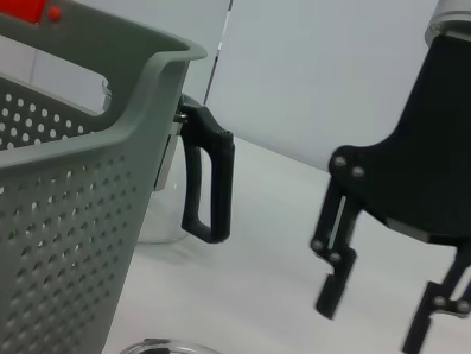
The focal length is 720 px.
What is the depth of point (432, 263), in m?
0.728
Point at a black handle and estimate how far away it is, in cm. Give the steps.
Pixel: (202, 132)
Endpoints: (206, 108), (209, 242)
Size in the image = √((209 − 206)² + (242 − 108)²) = 134 px
True size ≈ 10.9 cm
Depth = focal length × true size ÷ size in the image = 720 × 10.9 ÷ 134 = 58.6 cm
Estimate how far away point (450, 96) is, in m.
0.347
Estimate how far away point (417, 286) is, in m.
0.661
